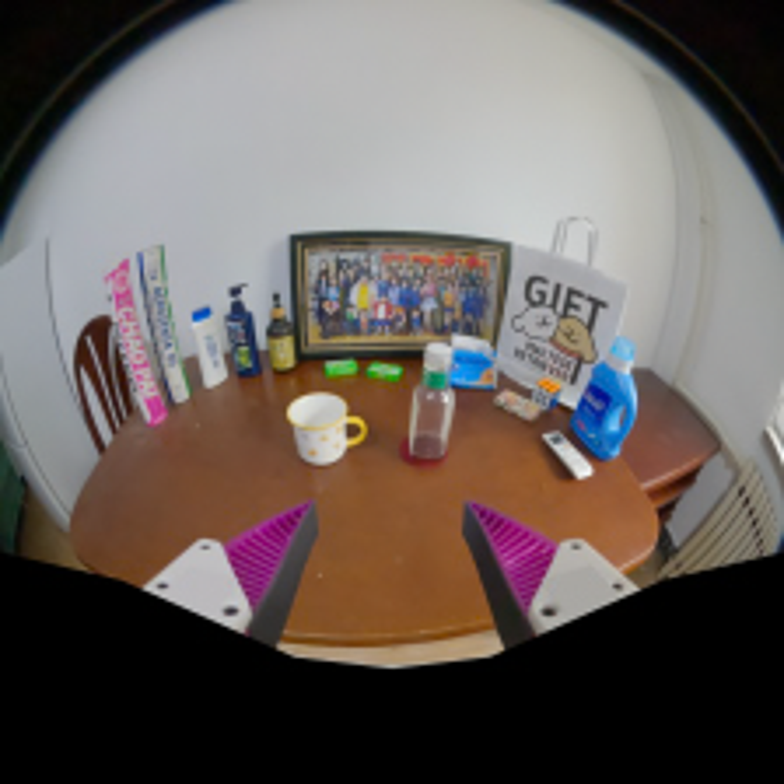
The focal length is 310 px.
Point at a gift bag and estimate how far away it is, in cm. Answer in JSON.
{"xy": [565, 313], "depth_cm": 60.7}
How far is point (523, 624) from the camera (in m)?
0.057
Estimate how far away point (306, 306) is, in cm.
76.4
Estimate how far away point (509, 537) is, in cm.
10.4
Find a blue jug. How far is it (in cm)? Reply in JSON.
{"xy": [607, 400], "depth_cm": 49.6}
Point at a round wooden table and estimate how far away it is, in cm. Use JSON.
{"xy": [351, 526], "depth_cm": 40.4}
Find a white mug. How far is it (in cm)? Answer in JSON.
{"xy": [323, 428], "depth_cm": 45.7}
